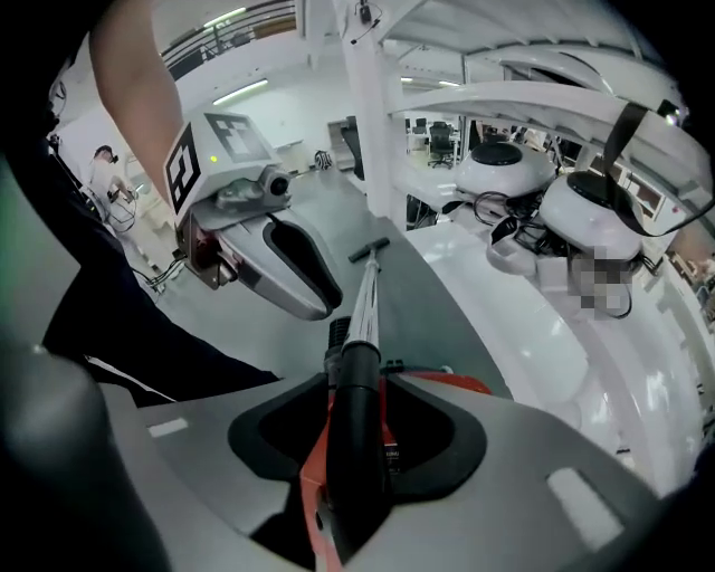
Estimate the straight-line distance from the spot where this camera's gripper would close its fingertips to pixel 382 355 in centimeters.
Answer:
50.1

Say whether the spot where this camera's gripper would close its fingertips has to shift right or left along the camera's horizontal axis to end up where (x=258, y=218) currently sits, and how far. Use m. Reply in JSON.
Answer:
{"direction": "left", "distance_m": 0.076}

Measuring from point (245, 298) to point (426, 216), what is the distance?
1.508 metres

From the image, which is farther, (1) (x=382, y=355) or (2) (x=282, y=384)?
(1) (x=382, y=355)

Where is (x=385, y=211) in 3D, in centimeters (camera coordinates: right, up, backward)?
(20.3, 58.3, -116.4)

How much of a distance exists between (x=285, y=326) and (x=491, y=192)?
93.1cm

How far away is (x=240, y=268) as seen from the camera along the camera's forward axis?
10.4 cm

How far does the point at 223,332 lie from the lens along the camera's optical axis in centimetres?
76.6

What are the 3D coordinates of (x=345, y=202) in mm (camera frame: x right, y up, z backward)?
(-124, 863, -1536)

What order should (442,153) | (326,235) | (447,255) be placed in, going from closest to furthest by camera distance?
1. (447,255)
2. (326,235)
3. (442,153)

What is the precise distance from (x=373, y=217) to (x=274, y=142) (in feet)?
11.411

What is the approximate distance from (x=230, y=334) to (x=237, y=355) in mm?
154

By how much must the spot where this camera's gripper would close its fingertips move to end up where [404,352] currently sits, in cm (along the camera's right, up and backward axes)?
(17.0, -16.3, -45.2)

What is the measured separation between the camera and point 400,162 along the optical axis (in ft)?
2.903

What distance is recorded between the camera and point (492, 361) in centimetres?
46.8

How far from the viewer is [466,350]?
1.687ft

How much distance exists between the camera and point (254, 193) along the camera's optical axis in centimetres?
11.2

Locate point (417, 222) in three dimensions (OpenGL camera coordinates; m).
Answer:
(0.519, 0.599, -1.381)

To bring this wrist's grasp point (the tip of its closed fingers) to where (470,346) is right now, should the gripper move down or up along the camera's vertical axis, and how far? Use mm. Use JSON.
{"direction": "down", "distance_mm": 146}

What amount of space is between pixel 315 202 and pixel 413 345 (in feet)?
5.909

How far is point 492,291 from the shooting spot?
77.6 cm

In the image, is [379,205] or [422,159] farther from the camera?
[422,159]

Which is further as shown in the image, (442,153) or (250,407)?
(442,153)

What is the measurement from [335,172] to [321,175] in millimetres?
290

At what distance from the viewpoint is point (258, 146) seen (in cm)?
10.9

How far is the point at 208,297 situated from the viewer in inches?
38.92

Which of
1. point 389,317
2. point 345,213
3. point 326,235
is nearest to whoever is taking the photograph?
point 389,317
